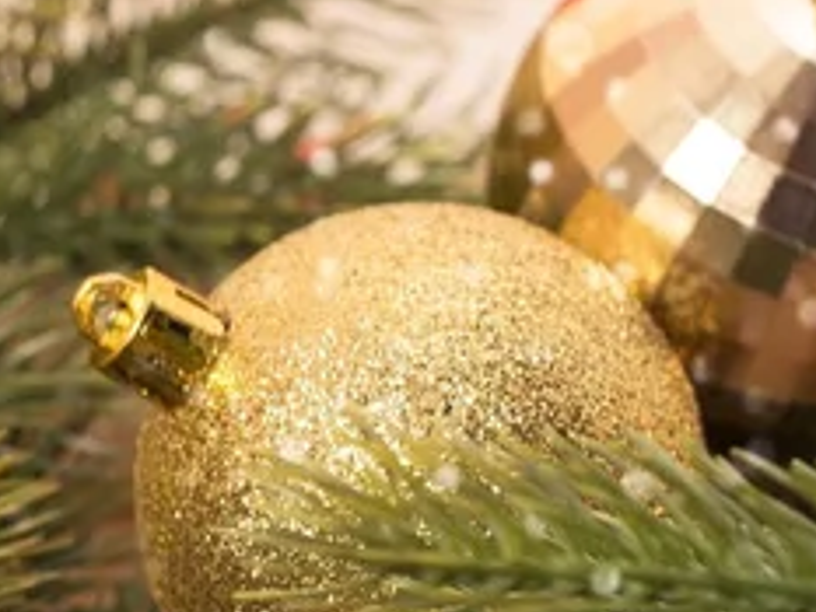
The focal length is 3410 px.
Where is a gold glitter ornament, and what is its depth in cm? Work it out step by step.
Pixel: (341, 372)
Endpoints: (138, 512), (607, 274)
Apparent size = sqrt((607 - 138)^2 + (512 - 274)^2) = 526 px
Real size ≈ 5.5 cm
Distance = focal length * real size / apparent size = 3410 * 5.5 / 526 = 35.7 cm
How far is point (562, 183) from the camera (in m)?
0.395
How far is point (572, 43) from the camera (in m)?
0.401
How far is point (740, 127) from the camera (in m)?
0.386
